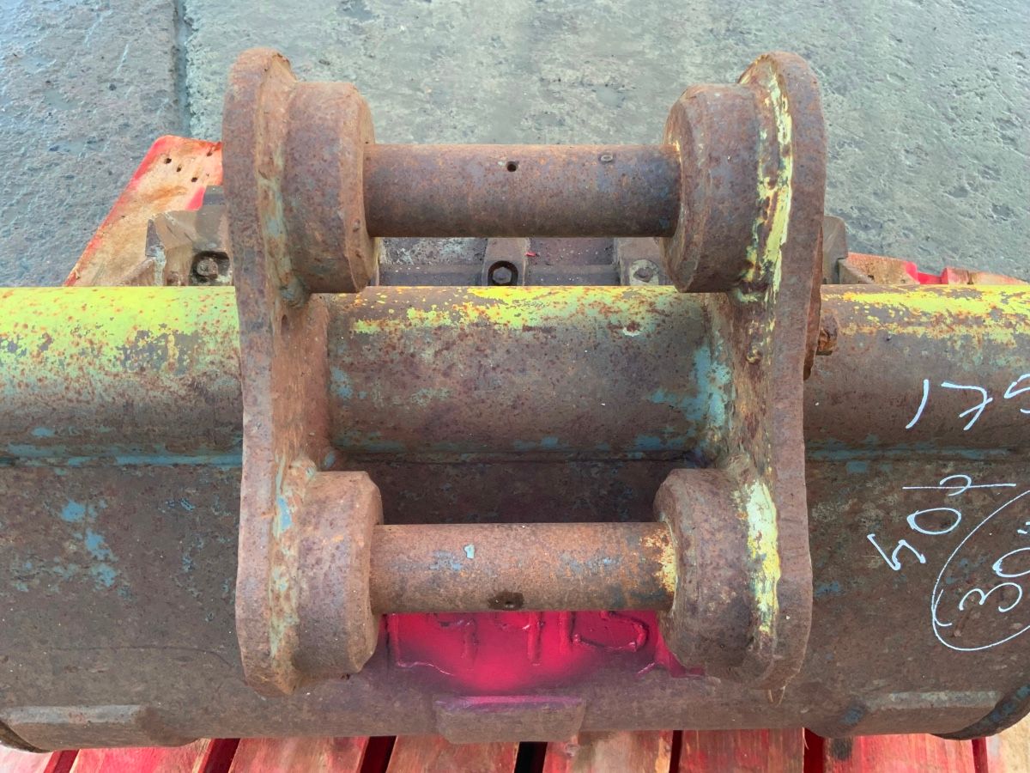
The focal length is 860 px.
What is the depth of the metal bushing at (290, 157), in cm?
48.5
